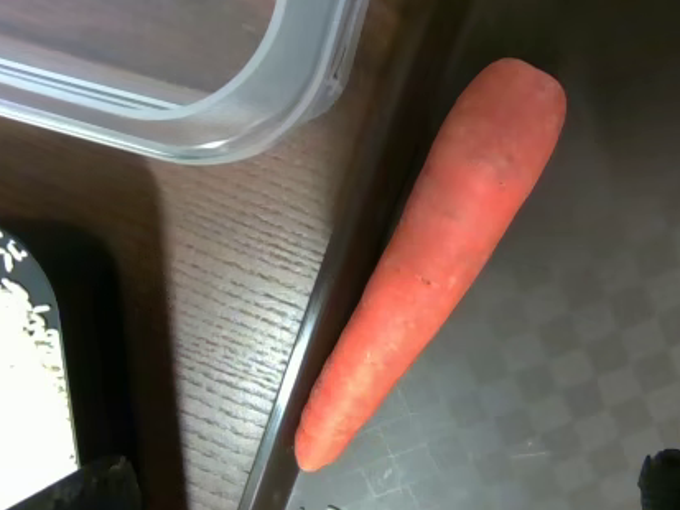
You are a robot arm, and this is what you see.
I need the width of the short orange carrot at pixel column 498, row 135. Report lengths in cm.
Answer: About 2.5 centimetres
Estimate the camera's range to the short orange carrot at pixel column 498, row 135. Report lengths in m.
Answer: About 0.135 metres
